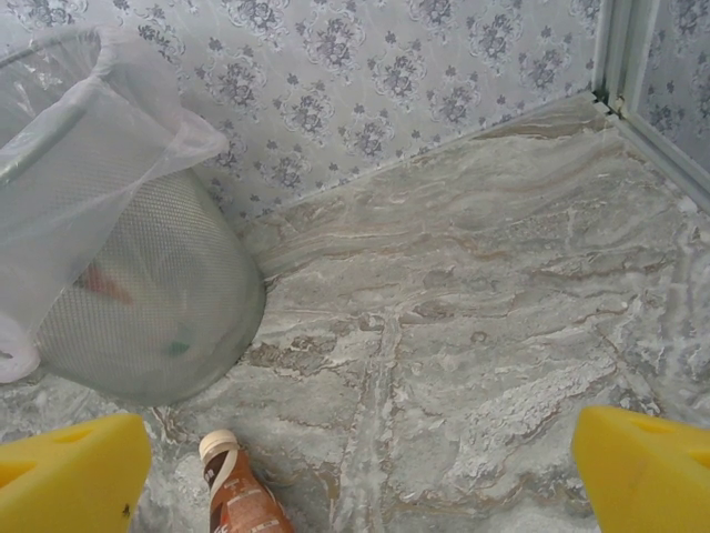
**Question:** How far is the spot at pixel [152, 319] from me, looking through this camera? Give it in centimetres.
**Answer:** 37.2

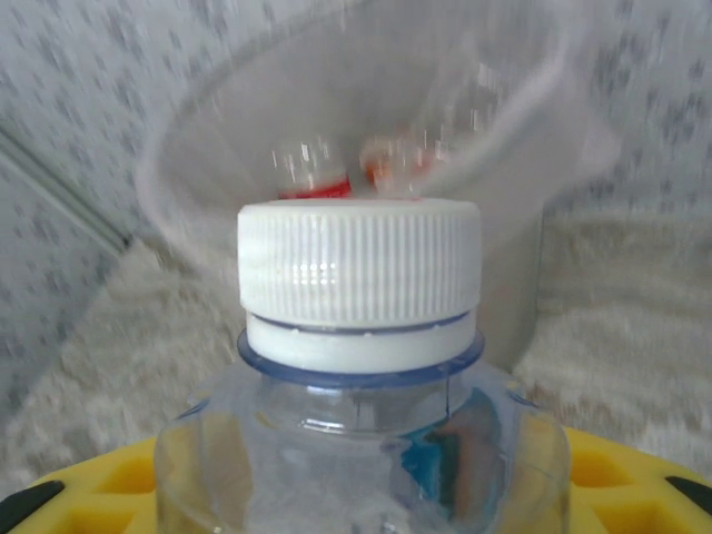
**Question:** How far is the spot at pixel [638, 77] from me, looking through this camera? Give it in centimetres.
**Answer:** 36.6

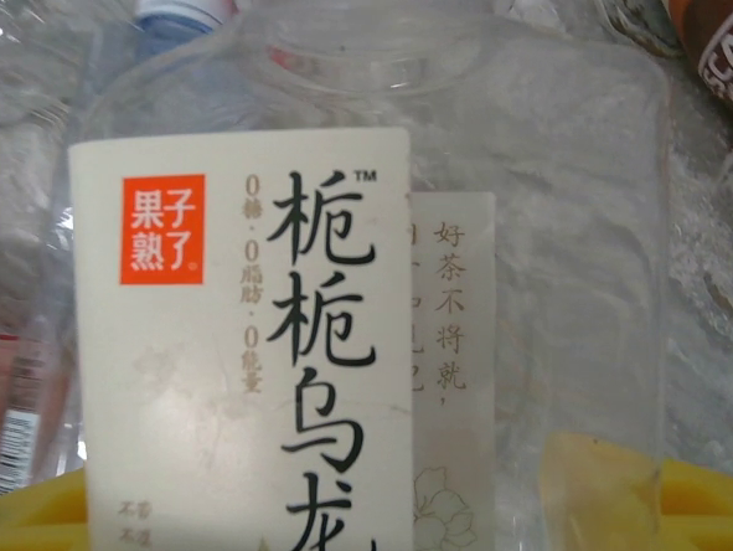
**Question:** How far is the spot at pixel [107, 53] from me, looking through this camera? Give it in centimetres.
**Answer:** 20.0

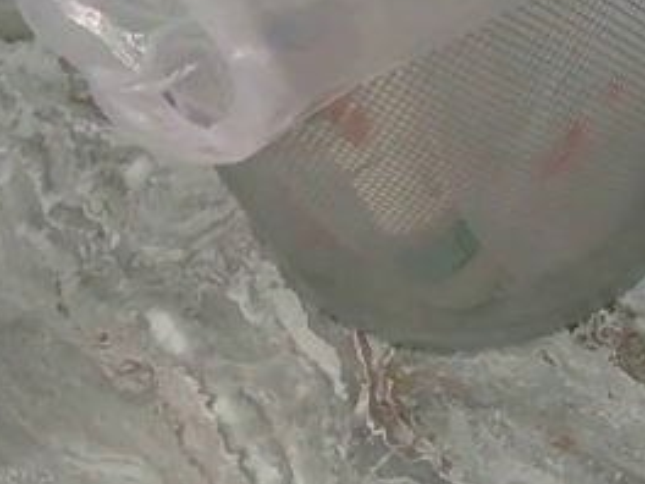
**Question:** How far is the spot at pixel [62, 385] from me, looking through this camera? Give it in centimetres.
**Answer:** 47.3

